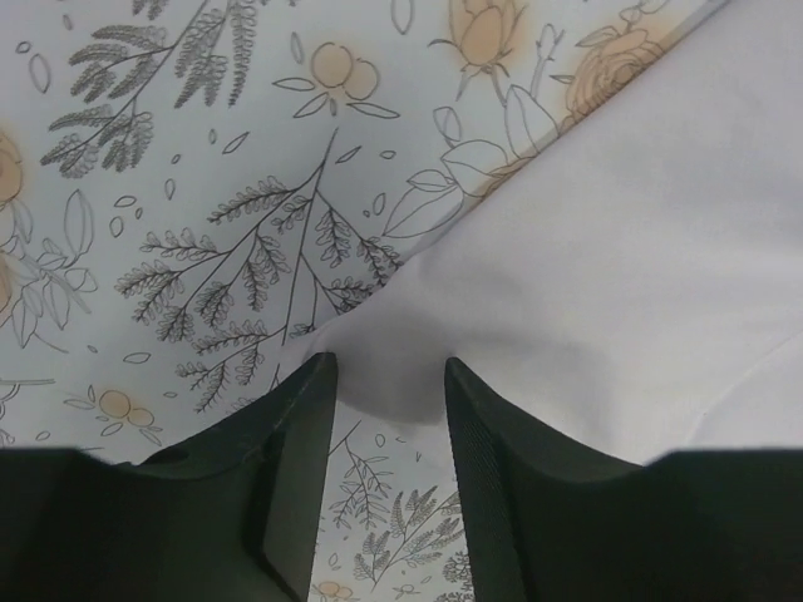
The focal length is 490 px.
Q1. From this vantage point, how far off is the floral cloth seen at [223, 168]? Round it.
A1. 14 cm

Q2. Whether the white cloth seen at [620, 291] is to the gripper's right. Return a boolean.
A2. true

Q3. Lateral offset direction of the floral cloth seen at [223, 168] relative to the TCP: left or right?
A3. left

